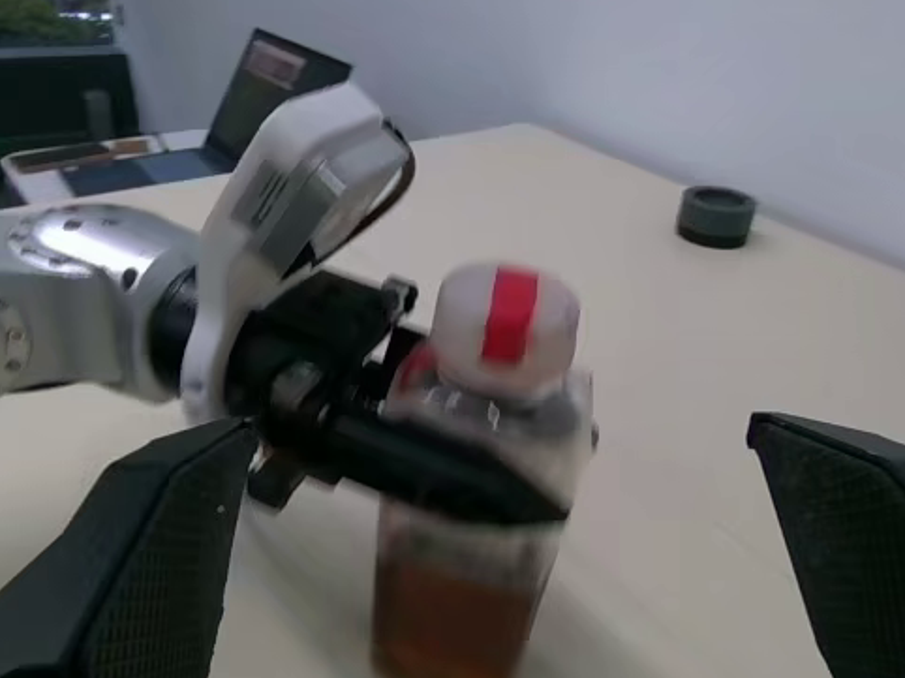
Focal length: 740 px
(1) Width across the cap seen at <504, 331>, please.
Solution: 1.6 in.
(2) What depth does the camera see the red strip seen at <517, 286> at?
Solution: 8.3 in.
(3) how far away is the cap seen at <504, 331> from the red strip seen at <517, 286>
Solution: 0.7 in.
